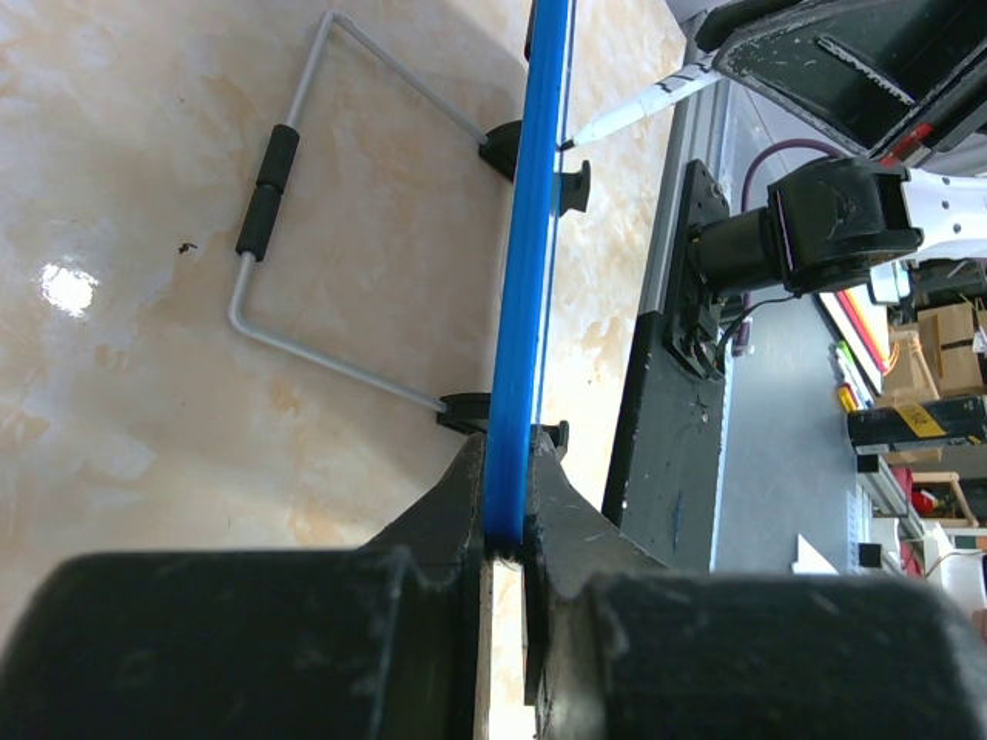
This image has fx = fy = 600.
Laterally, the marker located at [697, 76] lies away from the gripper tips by 0.075m to the right.
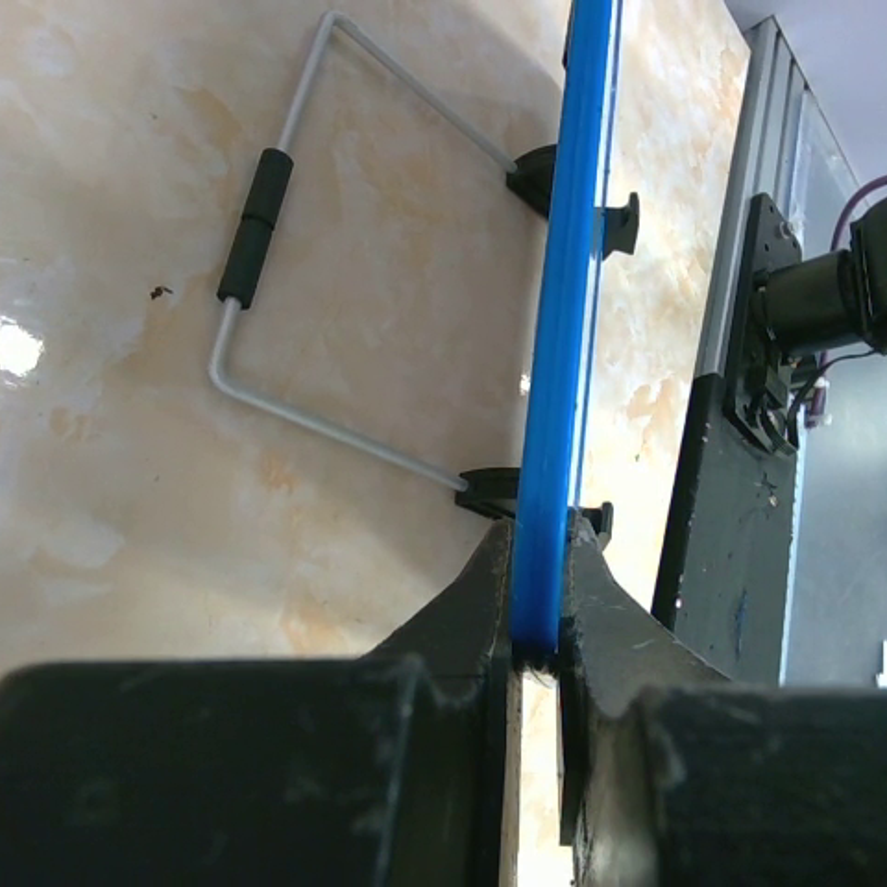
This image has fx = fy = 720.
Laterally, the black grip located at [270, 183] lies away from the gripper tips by 0.082m to the left.
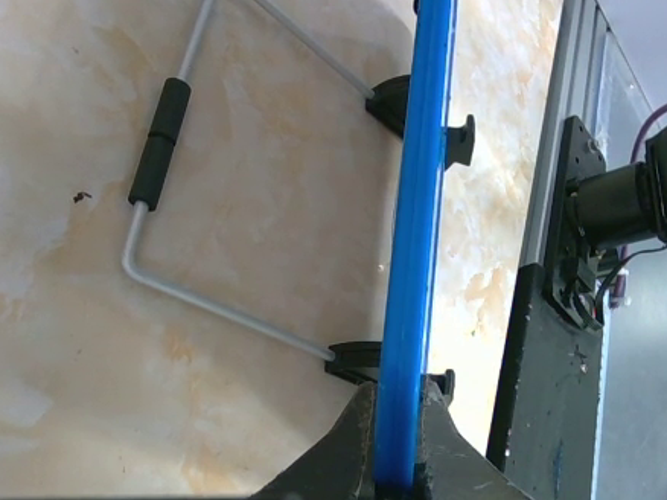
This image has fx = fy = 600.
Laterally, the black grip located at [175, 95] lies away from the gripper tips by 0.083m to the left.
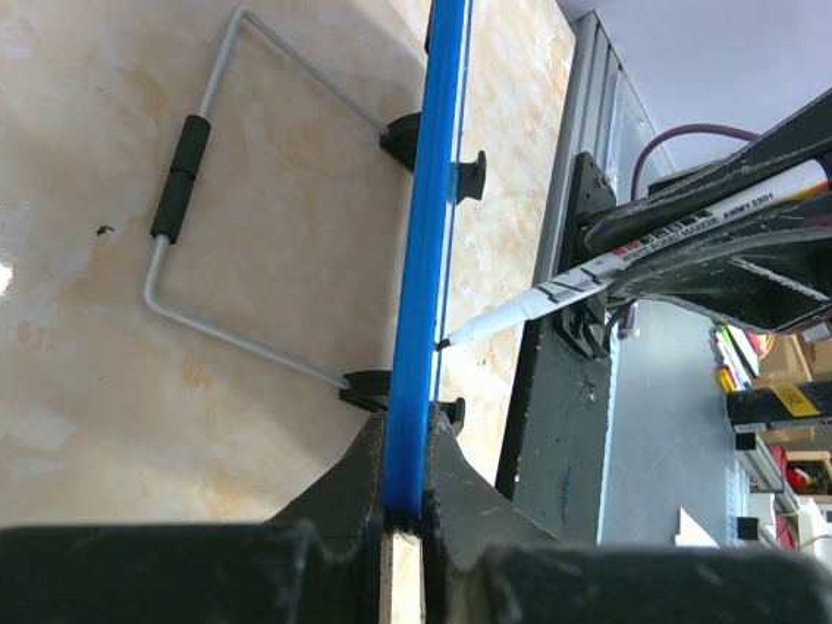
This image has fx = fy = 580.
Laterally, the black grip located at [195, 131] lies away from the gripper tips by 0.082m to the left.
